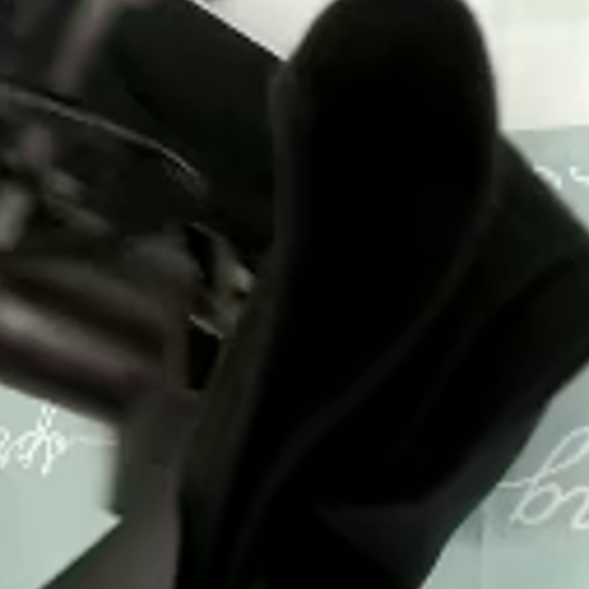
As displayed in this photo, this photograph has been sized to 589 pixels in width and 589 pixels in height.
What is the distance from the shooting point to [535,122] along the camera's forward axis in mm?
416

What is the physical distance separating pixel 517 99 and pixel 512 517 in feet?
0.524

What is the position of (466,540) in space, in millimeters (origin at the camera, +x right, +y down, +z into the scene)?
(65, 94, 414)

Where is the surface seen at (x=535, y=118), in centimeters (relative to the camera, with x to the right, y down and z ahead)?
(9.2, -6.7, 41.6)

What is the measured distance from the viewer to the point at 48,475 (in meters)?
0.516

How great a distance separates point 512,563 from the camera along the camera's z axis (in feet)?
1.330

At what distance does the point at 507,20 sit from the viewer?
42.5cm

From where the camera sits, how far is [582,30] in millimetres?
412

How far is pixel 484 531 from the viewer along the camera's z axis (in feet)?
1.348

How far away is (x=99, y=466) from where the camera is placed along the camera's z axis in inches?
19.74

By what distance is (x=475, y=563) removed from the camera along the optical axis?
41.2cm

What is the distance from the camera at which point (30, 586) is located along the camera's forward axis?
517mm

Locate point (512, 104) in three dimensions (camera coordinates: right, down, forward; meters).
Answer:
(0.084, -0.074, 0.421)
